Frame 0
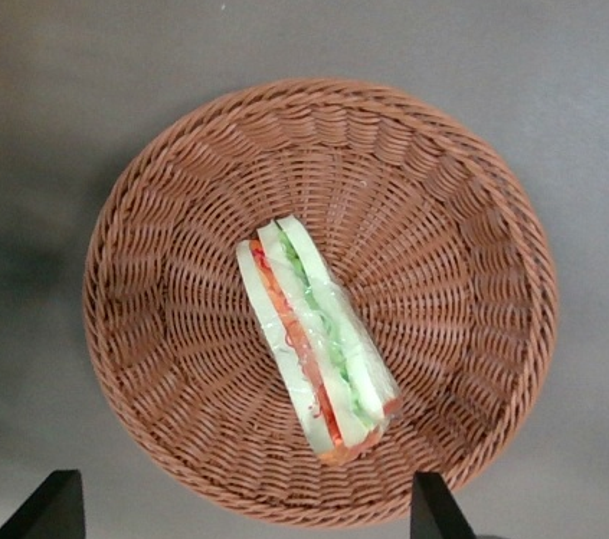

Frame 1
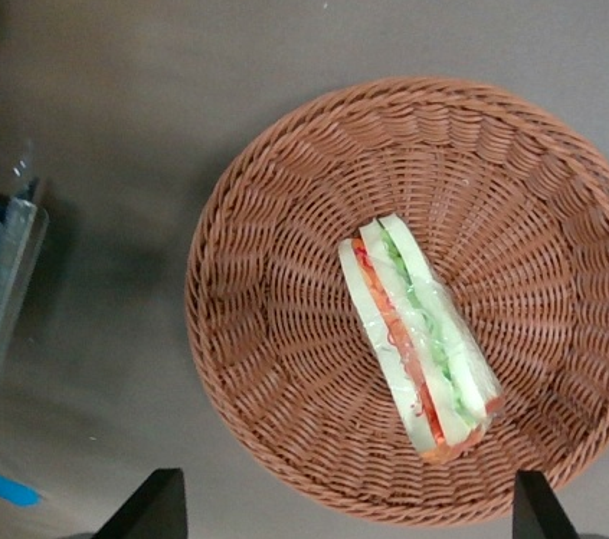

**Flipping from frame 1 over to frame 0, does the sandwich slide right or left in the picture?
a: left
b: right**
a: left

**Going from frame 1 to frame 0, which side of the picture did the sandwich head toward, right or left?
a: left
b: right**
a: left

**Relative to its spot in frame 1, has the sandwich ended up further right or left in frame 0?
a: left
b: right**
a: left

